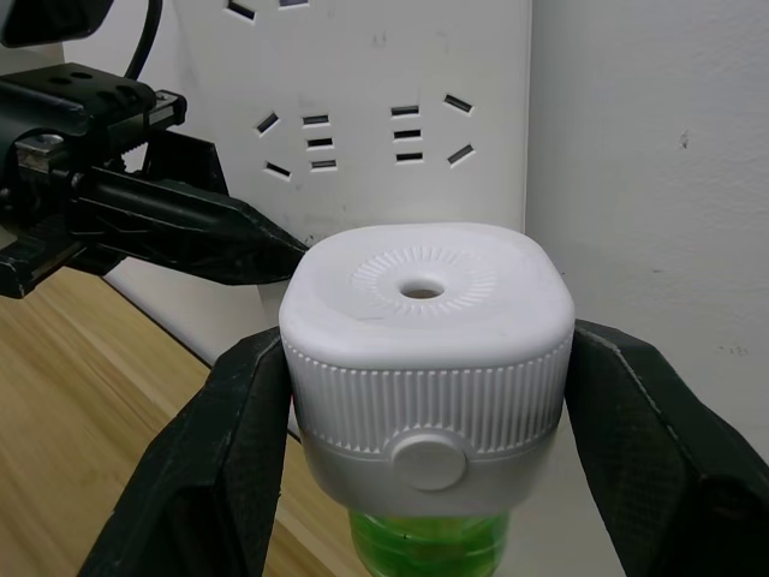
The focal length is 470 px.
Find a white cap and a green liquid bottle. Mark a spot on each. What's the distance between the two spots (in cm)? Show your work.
White cap: at (425, 331), depth: about 7.7 cm
Green liquid bottle: at (397, 547), depth: about 10.6 cm
Difference across the image: about 5.2 cm
Depth difference = 10.6 - 7.7 = 2.9 cm
Straight-line distance = sqrt(difference across the image^2 + depth difference^2) = sqrt(5.2^2 + 2.9^2) = 6.0 cm
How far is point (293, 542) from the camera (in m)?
0.333
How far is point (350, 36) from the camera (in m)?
0.105
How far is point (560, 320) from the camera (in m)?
0.082
